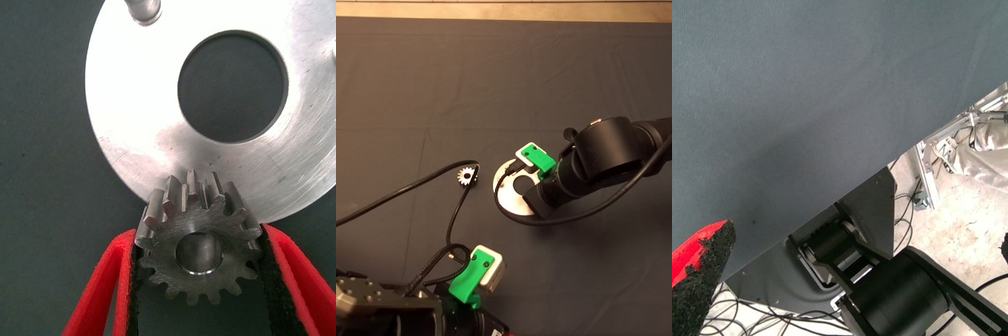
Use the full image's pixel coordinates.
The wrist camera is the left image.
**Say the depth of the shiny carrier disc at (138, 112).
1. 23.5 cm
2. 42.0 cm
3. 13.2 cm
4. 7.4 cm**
3.

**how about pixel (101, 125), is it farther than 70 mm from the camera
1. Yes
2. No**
1.

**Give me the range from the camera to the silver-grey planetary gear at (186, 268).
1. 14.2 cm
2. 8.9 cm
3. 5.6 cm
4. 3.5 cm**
2.

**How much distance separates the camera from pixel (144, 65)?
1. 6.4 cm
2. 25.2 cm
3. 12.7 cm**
3.

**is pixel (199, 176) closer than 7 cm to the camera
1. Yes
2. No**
2.

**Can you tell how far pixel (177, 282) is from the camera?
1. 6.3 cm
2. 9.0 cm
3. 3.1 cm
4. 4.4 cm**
2.

